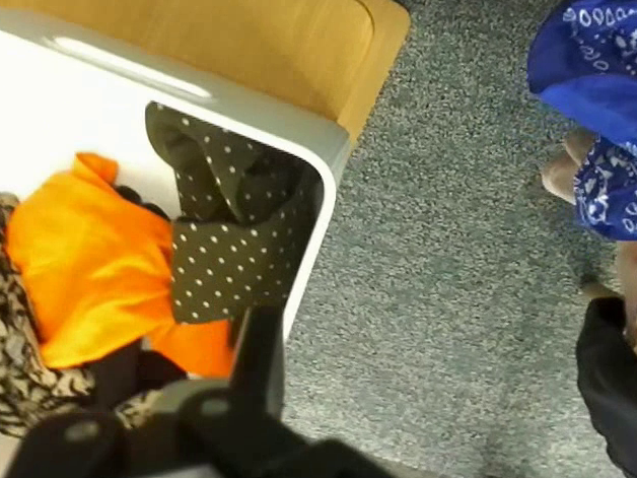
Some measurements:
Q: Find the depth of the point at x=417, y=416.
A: 131.1 centimetres.
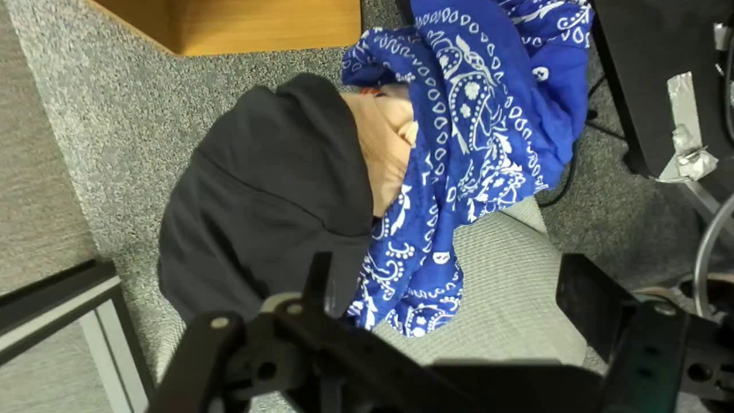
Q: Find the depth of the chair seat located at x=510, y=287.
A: 67.6 centimetres.
